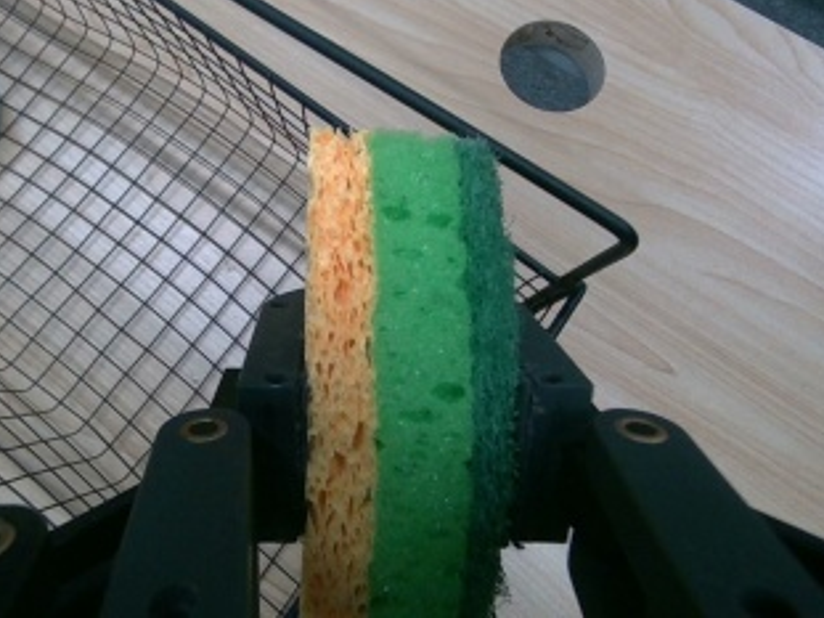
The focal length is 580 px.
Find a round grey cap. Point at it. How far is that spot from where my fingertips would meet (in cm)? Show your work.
Where the fingertips would meet: at (386, 333), depth: about 11.2 cm
Round grey cap: at (552, 64), depth: about 27.3 cm
Forward = object depth - fingertip depth = 27.3 - 11.2 = 16.1 cm
Right of the fingertips: about 9.2 cm
Down from the fingertips: about -11.8 cm
Straight-line distance = sqrt(forward^2 + right^2 + down^2) = sqrt(16.1^2 + 9.2^2 + (-11.8)^2) = 22.0 cm
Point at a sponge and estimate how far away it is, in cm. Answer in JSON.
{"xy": [409, 234], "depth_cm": 7.7}
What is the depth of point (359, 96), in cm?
26.3
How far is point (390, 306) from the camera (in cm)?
7.4
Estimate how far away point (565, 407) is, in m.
0.075
